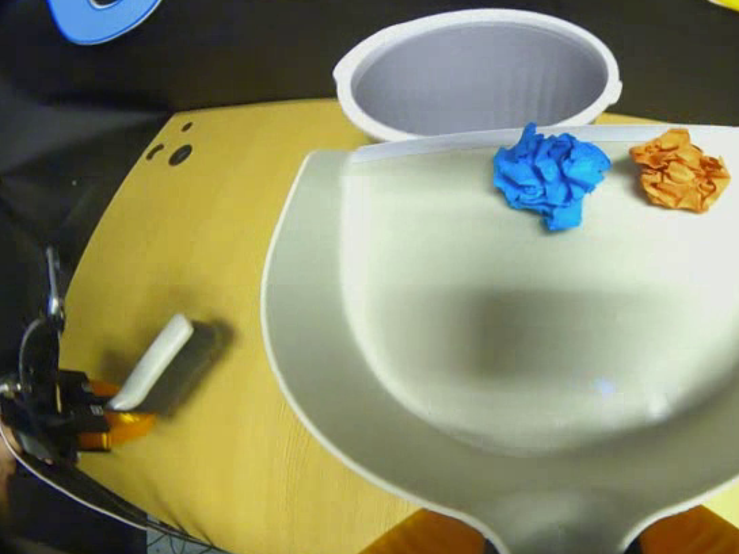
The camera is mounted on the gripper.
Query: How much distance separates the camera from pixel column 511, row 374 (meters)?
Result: 0.146 meters
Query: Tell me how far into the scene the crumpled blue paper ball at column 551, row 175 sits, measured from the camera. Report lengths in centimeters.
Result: 15.1 centimeters
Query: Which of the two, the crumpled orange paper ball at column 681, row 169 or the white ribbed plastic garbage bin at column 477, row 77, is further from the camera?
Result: The white ribbed plastic garbage bin
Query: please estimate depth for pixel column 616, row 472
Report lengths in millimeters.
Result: 102 millimeters
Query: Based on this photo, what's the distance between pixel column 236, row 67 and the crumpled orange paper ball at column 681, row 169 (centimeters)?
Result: 70.7 centimeters
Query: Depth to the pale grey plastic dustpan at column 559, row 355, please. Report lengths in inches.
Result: 5.5 inches
